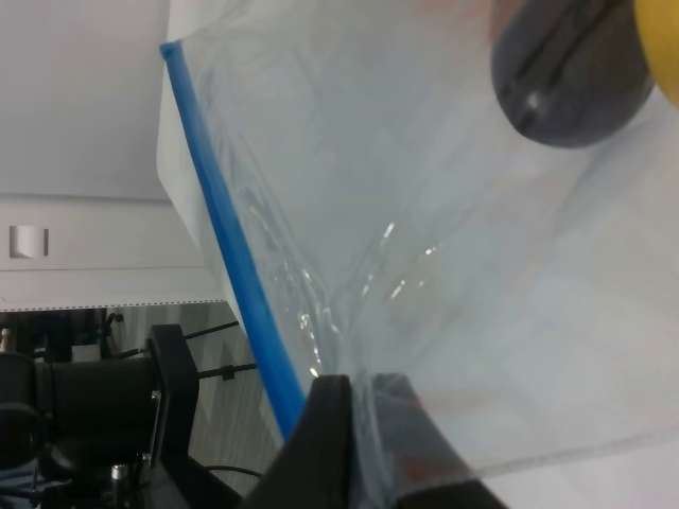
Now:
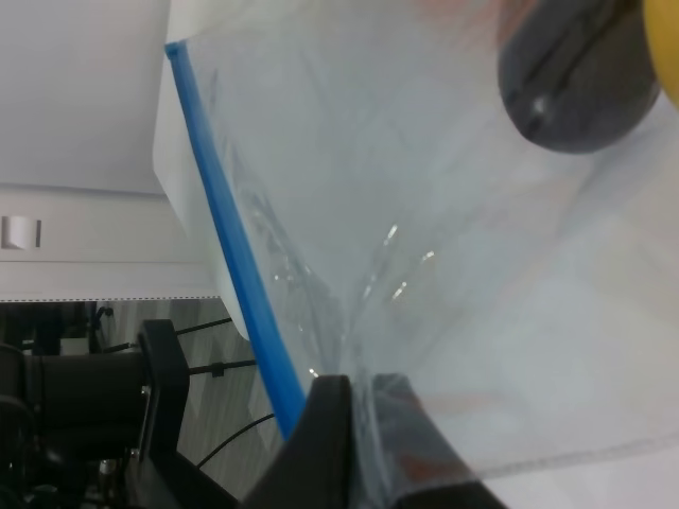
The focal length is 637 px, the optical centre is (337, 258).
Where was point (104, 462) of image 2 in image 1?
[116, 468]
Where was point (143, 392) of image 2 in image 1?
[154, 397]
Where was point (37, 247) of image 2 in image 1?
[45, 256]
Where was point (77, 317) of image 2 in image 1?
[88, 324]
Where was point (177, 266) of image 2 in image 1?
[184, 271]
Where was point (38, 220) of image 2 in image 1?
[45, 228]
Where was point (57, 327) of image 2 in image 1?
[68, 334]
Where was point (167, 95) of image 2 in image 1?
[168, 100]
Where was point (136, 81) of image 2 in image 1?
[137, 86]
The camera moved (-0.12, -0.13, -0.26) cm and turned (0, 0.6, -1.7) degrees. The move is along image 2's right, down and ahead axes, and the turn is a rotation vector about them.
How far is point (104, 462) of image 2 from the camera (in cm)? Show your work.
Same point in image 1: (116, 468)
Lens distortion: small
With the camera's turn undone = (116, 468) rotated by (0, -0.6, 1.7) degrees = (102, 462)
Parallax in x = 102 − 104 = -2 px, too small to triangulate
Depth ≈ 59.4 cm
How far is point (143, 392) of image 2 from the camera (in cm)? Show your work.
Same point in image 1: (154, 397)
Lens distortion: small
With the camera's turn undone = (154, 397) rotated by (0, -0.6, 1.7) degrees = (143, 392)
Parallax in x = 143 − 143 = 0 px, too small to triangulate
Depth ≈ 58.7 cm
